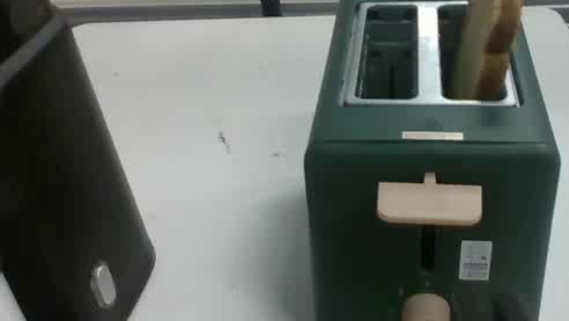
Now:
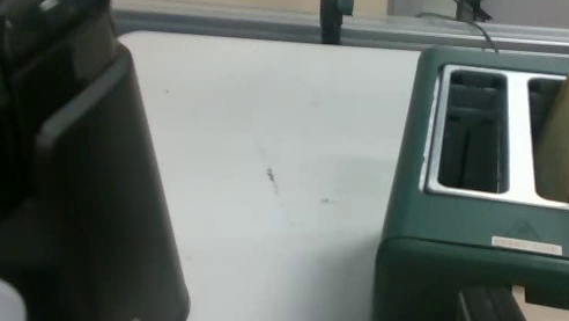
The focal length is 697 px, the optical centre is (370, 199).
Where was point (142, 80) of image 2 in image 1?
[92, 68]
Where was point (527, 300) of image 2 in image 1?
[438, 182]
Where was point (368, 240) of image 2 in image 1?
hidden
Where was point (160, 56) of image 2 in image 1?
[108, 43]
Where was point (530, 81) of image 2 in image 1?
[439, 9]
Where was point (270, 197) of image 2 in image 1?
[223, 157]
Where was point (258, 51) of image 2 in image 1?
[201, 31]
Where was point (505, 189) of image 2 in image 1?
[415, 96]
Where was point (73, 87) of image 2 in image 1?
[13, 43]
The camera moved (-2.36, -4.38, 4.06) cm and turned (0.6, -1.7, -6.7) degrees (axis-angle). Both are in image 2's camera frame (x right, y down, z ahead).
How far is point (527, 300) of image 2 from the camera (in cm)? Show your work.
In image 1: (438, 182)
Lens distortion: small
With the camera's turn undone = (438, 182) rotated by (-0.6, 1.7, 6.7) degrees = (460, 199)
Disparity in y = 199 − 300 = -101 px
Pixels from centre = 199 − 199 = 0 px
Depth = (focal length × move down − pixels from centre × move ahead) ÷ disparity = (697 × (-4.38) − 0 × 4.06) ÷ (-101) = (-3052.86 − 0) ÷ (-101) = -3052.86 ÷ (-101) = 30.2 cm
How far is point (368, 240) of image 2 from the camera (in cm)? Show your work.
In image 1: hidden, so can't triangulate
Depth by eye ≈ 55.5 cm
